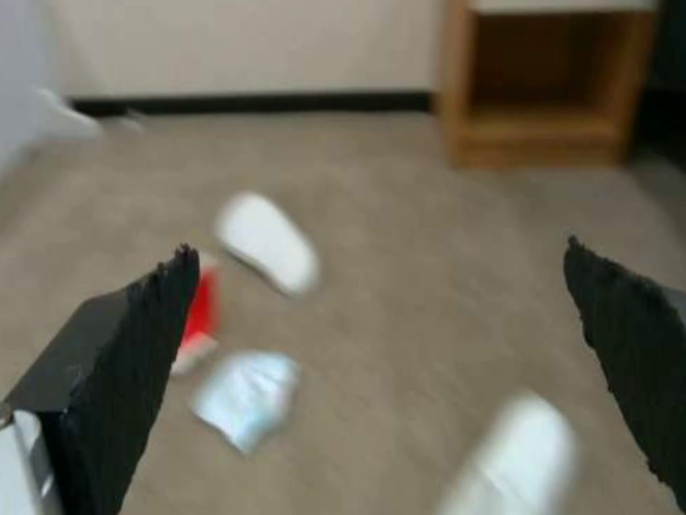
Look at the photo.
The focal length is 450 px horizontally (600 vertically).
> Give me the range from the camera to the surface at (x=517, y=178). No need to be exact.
Looks like 42 in.
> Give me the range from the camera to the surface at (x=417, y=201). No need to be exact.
Looks like 39 in.
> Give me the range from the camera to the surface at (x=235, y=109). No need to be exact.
Looks like 54 in.
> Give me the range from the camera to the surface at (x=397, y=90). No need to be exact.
Looks like 52 in.
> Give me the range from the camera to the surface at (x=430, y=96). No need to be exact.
Looks like 52 in.
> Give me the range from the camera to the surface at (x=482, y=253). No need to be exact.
Looks like 34 in.
